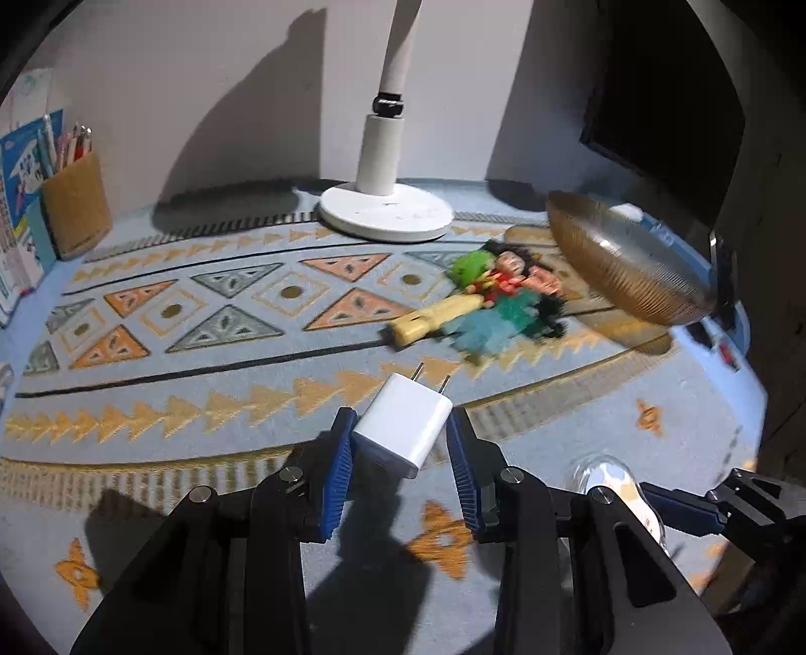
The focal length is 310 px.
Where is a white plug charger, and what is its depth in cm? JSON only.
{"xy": [402, 426], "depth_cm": 10.1}
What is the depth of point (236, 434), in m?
0.139
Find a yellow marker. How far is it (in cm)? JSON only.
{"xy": [416, 326], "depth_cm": 19.7}
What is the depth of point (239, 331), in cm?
18.8
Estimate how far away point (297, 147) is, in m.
0.338
